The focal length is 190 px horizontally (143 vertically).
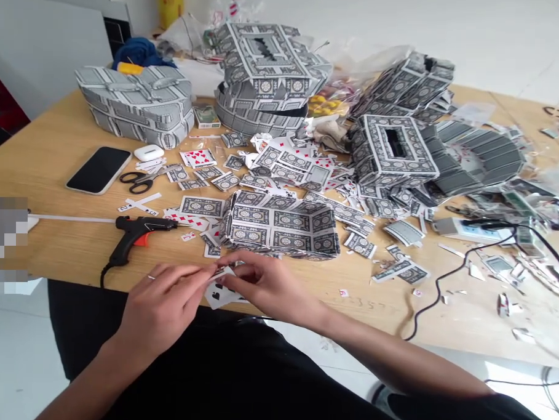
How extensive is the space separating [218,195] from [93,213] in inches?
9.49

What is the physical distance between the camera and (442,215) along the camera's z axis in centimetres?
62.2

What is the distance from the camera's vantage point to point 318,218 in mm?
424

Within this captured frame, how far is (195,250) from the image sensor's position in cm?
31.3

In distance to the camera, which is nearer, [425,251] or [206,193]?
[206,193]

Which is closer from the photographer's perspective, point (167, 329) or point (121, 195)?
point (167, 329)

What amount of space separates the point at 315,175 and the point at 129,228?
42.9cm

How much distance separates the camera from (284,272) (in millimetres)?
246

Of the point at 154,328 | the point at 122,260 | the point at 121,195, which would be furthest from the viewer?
the point at 121,195

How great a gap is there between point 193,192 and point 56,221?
255 millimetres

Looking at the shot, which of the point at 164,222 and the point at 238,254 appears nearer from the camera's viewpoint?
the point at 238,254

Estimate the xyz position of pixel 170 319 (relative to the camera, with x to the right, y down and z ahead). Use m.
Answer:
(-0.104, 0.146, 0.168)

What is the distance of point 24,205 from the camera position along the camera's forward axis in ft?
0.69

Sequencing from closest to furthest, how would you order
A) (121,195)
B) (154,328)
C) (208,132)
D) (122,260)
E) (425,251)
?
(154,328), (122,260), (121,195), (208,132), (425,251)

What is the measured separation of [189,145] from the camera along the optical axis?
42.0 centimetres

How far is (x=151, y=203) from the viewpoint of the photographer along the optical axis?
1.044ft

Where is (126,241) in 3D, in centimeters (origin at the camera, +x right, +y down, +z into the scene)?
(-23.8, 6.8, 25.1)

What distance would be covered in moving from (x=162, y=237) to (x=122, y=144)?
30.6 centimetres

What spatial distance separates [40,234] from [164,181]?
0.805ft

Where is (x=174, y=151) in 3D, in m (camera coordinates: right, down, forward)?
(-0.238, -0.183, 0.400)

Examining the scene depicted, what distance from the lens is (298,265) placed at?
1.275 feet

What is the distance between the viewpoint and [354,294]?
399mm

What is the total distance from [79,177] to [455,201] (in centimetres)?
91.3
